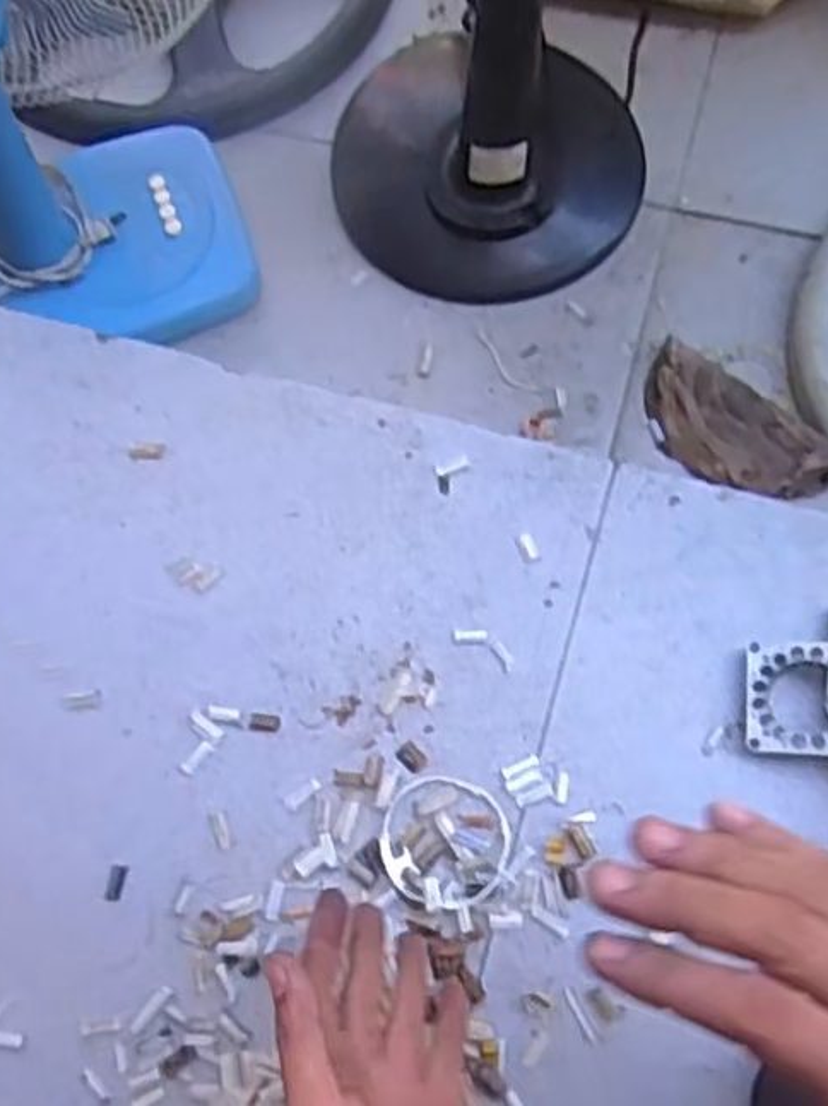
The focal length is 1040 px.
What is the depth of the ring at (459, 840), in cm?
61.4
